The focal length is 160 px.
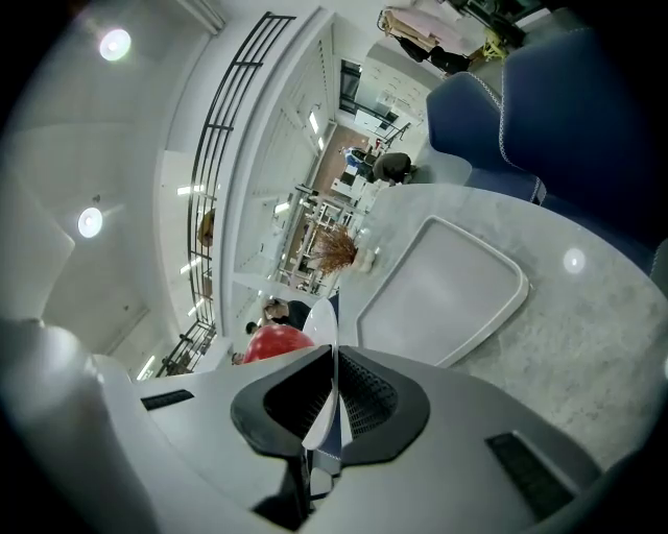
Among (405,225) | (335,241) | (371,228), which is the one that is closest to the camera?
(405,225)

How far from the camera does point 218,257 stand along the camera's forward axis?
2510mm

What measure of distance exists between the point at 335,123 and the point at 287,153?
2336 millimetres

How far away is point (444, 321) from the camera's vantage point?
0.222 metres

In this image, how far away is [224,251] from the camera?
2.574 m

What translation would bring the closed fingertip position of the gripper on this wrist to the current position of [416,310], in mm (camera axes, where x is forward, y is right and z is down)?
(183, 169, 29)

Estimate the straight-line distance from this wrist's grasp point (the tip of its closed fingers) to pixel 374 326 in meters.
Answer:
0.341

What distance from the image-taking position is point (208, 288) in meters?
3.250

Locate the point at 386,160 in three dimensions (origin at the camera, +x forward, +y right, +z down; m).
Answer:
(1.807, 0.681, -1.464)

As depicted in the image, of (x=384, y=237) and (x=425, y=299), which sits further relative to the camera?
(x=384, y=237)

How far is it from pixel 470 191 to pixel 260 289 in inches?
130.65

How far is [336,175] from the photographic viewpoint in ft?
15.440

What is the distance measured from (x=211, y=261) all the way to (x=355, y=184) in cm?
436.5

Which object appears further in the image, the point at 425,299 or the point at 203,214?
the point at 203,214

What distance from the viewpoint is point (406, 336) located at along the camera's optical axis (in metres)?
0.290

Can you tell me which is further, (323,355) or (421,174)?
(421,174)

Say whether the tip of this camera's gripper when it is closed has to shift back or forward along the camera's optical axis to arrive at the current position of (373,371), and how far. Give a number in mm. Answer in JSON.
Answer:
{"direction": "back", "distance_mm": 37}

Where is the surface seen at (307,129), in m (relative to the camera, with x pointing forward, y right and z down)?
(3.189, -0.716, -3.538)

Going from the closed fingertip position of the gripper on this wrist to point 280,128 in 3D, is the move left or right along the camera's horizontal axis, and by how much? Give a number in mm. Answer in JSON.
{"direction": "left", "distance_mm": 1052}

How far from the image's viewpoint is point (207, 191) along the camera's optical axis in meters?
2.213

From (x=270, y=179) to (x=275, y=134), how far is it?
3.357 feet

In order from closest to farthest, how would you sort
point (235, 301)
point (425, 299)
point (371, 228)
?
1. point (425, 299)
2. point (371, 228)
3. point (235, 301)

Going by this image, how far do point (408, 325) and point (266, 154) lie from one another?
11.288 ft

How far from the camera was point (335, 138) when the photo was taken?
13.525 feet

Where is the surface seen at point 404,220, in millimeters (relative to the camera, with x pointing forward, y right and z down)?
(476, 223, -159)

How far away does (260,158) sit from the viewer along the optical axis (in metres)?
2.104

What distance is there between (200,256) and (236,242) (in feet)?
3.868
